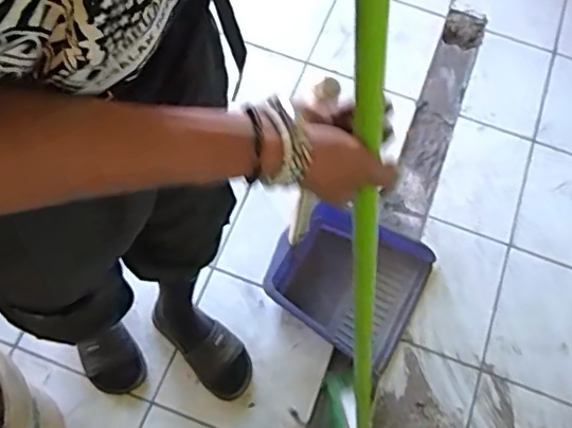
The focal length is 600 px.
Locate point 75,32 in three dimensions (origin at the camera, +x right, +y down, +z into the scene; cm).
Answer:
(-11.0, -9.5, 31.1)

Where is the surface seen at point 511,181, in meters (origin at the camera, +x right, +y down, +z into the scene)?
(0.533, -0.077, 1.414)

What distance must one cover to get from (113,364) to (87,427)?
0.12 meters

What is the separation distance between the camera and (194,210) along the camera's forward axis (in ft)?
2.65

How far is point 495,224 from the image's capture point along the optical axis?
1.37 meters

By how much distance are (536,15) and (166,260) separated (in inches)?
52.76

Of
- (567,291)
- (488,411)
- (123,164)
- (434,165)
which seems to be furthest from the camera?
(434,165)

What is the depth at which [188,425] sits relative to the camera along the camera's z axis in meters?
1.15

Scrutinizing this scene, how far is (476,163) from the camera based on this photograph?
143.5cm

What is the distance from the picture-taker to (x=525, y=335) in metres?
1.27

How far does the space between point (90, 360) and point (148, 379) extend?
0.12 meters

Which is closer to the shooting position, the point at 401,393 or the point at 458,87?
the point at 401,393

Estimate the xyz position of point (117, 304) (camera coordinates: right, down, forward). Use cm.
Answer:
(-23.2, 12.4, 81.8)

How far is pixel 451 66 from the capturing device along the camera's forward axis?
60.36 inches

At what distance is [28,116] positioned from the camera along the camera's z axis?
1.109ft

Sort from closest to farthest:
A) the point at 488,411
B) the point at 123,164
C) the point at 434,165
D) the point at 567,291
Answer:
the point at 123,164 < the point at 488,411 < the point at 567,291 < the point at 434,165

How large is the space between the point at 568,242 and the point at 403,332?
444 mm

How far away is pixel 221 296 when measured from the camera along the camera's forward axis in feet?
4.08

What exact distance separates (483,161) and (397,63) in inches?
15.08

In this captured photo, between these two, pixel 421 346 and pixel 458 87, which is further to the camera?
pixel 458 87

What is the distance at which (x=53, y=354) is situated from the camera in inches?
46.57

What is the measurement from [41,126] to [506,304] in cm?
115.7

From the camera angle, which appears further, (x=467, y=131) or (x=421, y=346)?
(x=467, y=131)
